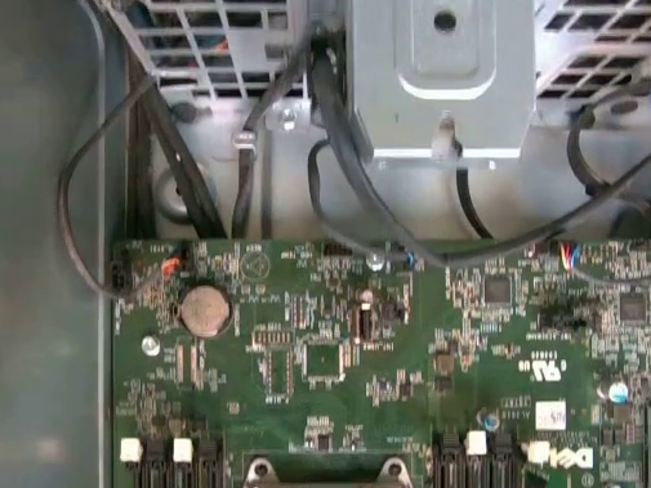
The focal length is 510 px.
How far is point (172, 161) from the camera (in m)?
0.223
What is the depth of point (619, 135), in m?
0.231
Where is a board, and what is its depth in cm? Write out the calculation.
Location: (518, 350)
Edge pixels: (114, 417), (646, 425)
Apparent span = sqrt((646 - 114)^2 + (425 - 417)^2) = 532 px
Real span ≈ 22.5 cm
Distance = focal length * real span / apparent span = 510 * 22.5 / 532 = 21.6 cm
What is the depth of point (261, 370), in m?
0.215
